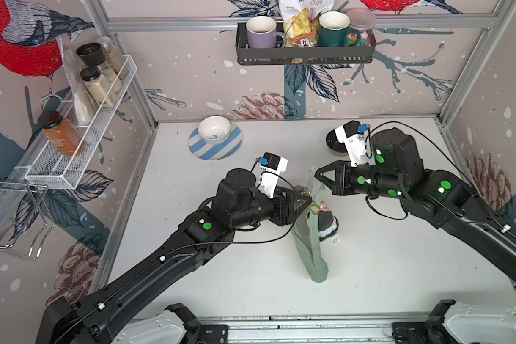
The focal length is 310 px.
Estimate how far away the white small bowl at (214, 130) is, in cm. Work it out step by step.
Physical span ≈ 12.0 cm
Edge pixels: (198, 130), (231, 130)
Span in the image = 231 − 198 = 33 px
Depth = focal length × physical span / span in the image = 310 × 12.0 / 33 = 112.7 cm
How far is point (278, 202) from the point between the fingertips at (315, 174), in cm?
10.9
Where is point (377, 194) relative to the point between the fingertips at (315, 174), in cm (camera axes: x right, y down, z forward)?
10.2, 2.7, -11.2
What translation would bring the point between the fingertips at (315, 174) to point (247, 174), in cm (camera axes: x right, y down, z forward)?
-14.0, -0.7, -9.0
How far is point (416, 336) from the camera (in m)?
0.745
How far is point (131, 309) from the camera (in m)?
0.445
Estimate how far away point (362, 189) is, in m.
0.582
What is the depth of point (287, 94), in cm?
121.2
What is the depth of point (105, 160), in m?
0.980
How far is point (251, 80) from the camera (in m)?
1.167
